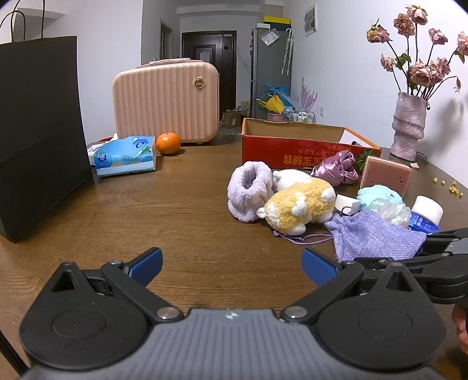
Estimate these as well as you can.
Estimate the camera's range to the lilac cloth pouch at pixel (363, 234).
I'd estimate 21.5cm.
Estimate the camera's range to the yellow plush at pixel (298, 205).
I'd estimate 24.7cm.
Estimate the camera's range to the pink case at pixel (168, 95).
I'd estimate 52.7cm.
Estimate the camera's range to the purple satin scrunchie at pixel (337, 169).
I'd estimate 35.5cm.
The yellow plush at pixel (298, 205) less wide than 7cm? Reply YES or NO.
YES
